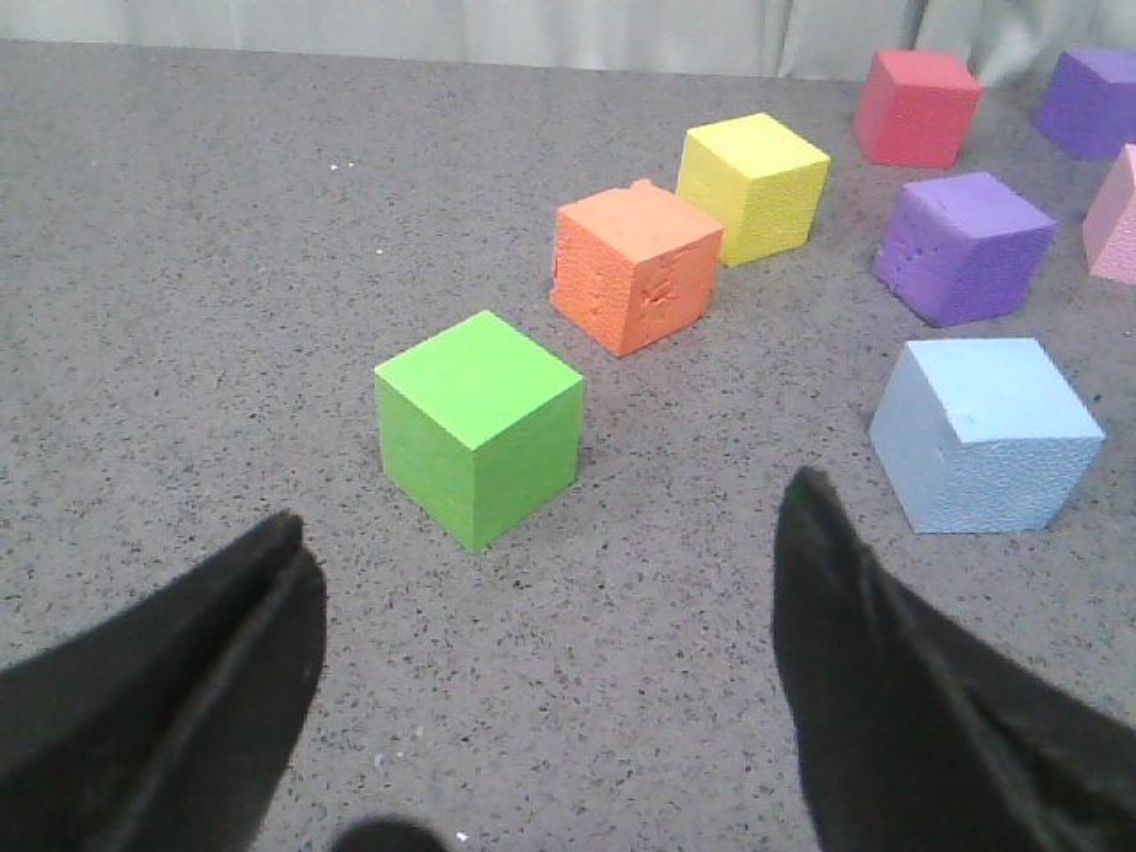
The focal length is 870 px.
Test: the orange cube width greater than 3.5cm? yes
Looking at the picture, what's the actual width of the block @ (480, 407) in centimetres? 8.7cm
The block @ (480, 407) vs the orange cube, which is nearer the lens? the block
